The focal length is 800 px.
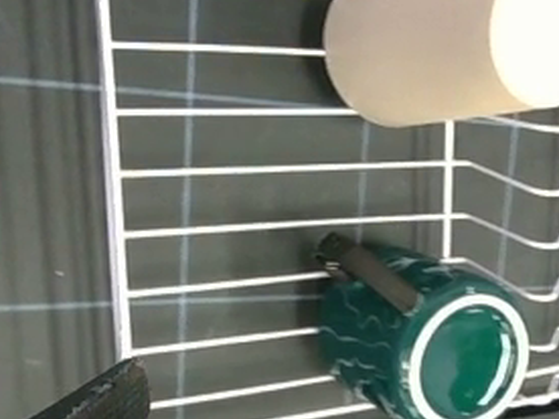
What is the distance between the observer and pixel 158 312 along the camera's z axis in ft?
1.404

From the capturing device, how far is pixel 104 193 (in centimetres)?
41.2

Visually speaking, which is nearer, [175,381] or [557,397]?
[175,381]

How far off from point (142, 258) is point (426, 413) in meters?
0.166

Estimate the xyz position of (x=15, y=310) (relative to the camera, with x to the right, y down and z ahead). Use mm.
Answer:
(-128, 50, 402)

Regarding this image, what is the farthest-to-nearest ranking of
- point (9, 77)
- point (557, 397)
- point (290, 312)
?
point (557, 397) > point (290, 312) > point (9, 77)

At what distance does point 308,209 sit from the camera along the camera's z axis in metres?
0.455

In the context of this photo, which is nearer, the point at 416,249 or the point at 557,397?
the point at 416,249

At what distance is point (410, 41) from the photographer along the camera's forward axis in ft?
1.160

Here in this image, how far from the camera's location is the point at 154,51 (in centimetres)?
41.5

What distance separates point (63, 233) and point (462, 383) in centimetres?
21.0

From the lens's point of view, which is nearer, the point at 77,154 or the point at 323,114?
the point at 77,154

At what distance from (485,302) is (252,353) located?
14.2 centimetres

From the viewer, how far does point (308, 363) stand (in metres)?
0.464

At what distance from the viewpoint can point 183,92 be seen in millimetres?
422

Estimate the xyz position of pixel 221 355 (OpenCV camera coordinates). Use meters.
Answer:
(-0.031, 0.082, 0.444)

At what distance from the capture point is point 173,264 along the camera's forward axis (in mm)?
429

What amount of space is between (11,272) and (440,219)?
24.7cm

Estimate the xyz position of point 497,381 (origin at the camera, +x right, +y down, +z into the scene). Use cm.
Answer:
(10.9, 8.6, 38.5)

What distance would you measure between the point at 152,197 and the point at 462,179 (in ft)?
0.633

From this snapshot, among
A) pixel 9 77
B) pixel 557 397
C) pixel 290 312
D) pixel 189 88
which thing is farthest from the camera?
pixel 557 397

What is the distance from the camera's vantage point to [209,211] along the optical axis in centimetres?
43.3

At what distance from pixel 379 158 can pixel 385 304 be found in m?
0.114
